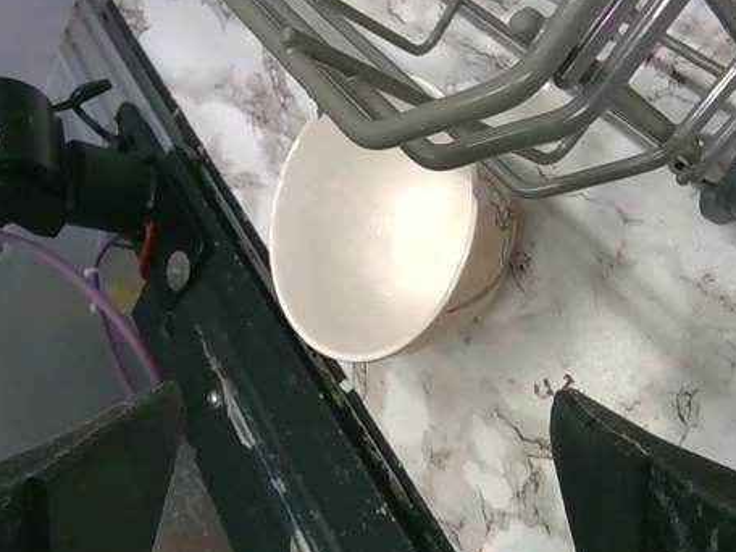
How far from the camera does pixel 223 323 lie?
0.428m

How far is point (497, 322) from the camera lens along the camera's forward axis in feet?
0.925

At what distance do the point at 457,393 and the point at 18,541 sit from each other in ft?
0.748

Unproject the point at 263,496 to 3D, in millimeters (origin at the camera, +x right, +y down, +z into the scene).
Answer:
(-63, 134, 378)

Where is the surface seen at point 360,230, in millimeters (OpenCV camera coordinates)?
(-4, -22, 319)

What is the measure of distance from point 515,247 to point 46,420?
1.750 ft

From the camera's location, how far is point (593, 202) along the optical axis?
0.846ft

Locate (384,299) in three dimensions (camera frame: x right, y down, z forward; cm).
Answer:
(0.8, 1.2, 30.6)

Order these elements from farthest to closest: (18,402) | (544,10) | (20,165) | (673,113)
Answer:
(18,402)
(20,165)
(544,10)
(673,113)

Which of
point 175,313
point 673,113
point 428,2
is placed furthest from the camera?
point 175,313

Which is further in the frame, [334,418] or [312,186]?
[334,418]

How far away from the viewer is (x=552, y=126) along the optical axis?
12.1 centimetres

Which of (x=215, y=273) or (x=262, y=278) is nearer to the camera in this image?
(x=262, y=278)

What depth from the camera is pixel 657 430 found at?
228mm

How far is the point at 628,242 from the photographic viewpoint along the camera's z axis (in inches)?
9.66

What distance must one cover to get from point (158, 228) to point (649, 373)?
14.82 inches

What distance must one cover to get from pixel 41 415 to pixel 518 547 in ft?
1.769

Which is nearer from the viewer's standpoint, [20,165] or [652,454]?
[652,454]

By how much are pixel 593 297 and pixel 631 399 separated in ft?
0.141

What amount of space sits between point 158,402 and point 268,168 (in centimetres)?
29.5

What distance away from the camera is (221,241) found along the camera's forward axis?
0.443 meters

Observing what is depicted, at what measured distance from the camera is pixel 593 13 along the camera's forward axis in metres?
0.099

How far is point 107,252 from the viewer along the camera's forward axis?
564mm
